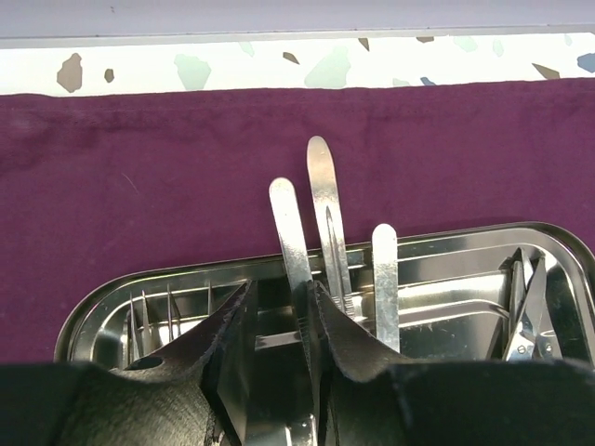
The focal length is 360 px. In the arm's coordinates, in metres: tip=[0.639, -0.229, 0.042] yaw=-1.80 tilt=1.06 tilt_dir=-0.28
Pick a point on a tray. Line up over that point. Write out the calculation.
Tray: pixel (453, 273)
Going straight down, the gripper lands at: (282, 287)
Offset right in the picture ~ 0.082 m
Offset up in the picture ~ 0.006 m
Picture right, in the arm's axes = (cos(yaw), sin(yaw)) = (cos(-1.80), sin(-1.80)) = (-0.227, -0.974)
Picture up, in the arm's axes = (-sin(yaw), cos(yaw)) = (0.974, -0.227)
Move = offset right * picture right + offset up * picture up = 0.082 * (-0.227, -0.974) + 0.006 * (0.974, -0.227) = (-0.013, -0.081) m
Goal = tip + move = (0.639, -0.229) + (-0.013, -0.081) = (0.626, -0.310) m
Length of the move = sqrt((-0.013)**2 + (-0.081)**2) = 0.082 m
Lined up before moving (within 0.02 m)? 0.082 >= 0.02, so no
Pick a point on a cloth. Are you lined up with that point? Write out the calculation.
Cloth: pixel (121, 185)
Going straight down, the gripper lands at: (282, 287)
Offset right in the picture ~ -0.073 m
Offset up in the picture ~ 0.046 m
Picture right, in the arm's axes = (cos(yaw), sin(yaw)) = (cos(-1.80), sin(-1.80)) = (-0.227, -0.974)
Picture up, in the arm's axes = (-sin(yaw), cos(yaw)) = (0.974, -0.227)
Move = offset right * picture right + offset up * picture up = -0.073 * (-0.227, -0.974) + 0.046 * (0.974, -0.227) = (0.061, 0.061) m
Goal = tip + move = (0.639, -0.229) + (0.061, 0.061) = (0.700, -0.168) m
Length of the move = sqrt(0.061**2 + 0.061**2) = 0.086 m
Lined up (within 0.02 m)? 0.086 >= 0.02, so no
